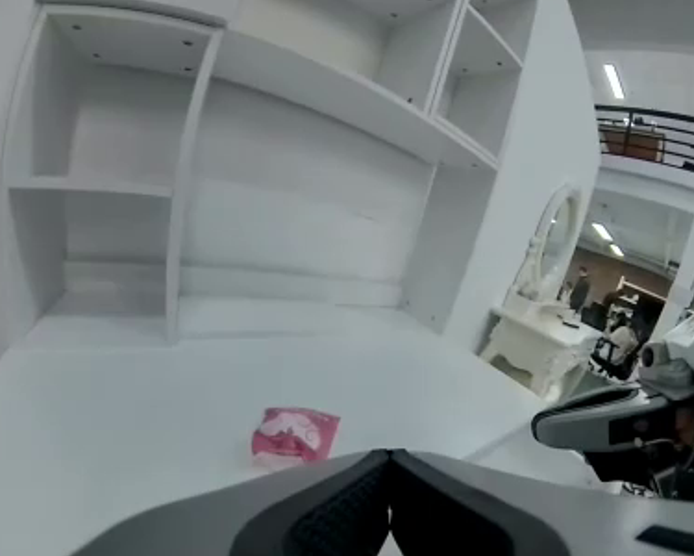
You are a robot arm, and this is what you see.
[request] Roughly how far is point x=247, y=241 from point x=487, y=295 in the actual scene, in millimetres? A rough figure will do.
[reply] I get 1169 millimeters.
[request] How far is point x=154, y=215 from me, looking through this camera, in millimetres? A rough figure will do.
[reply] Around 575 millimeters.
[request] How far off is point x=154, y=215 from point x=215, y=186, in millimetres? A rough figure will do.
[reply] About 152 millimeters.
[request] Point x=572, y=497 or point x=215, y=186, farther from camera?
[reply] point x=215, y=186
[request] Judging by depth only, is point x=487, y=295 nearer to the viewer than point x=230, y=249?
[reply] Nope
